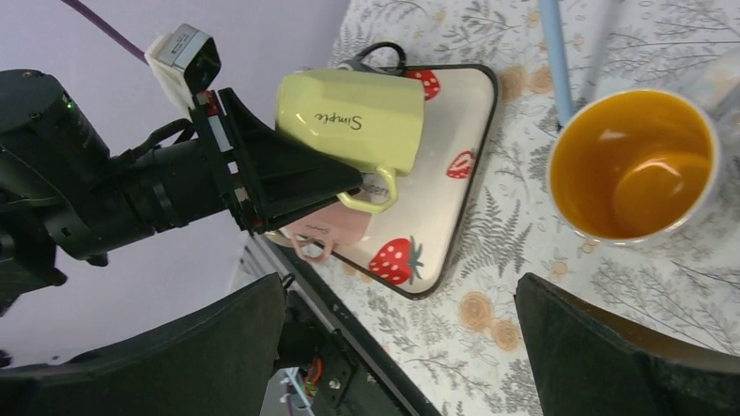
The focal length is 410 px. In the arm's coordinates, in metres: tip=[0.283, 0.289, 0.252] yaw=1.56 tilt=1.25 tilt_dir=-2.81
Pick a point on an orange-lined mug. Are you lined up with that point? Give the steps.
Orange-lined mug: at (637, 173)
Where the gripper would land, going straight down: (624, 301)
Gap right in the image: about 0.024 m
Gap up in the image: about 0.097 m
Image right, in the arm's axes = (cos(yaw), sin(yaw)) = (cos(1.56), sin(1.56)) = (0.011, 1.000)
Image up, in the arm's axes = (-sin(yaw), cos(yaw)) = (-1.000, 0.011)
Move = gap right * image right + gap up * image up = 0.024 * (0.011, 1.000) + 0.097 * (-1.000, 0.011) = (-0.097, 0.025) m
New position = tip + move = (0.283, 0.289) + (-0.097, 0.025) = (0.186, 0.314) m
Length of the move = sqrt((-0.097)^2 + 0.025^2) = 0.100 m
Lined up (within 0.02 m)? 0.100 >= 0.02, so no
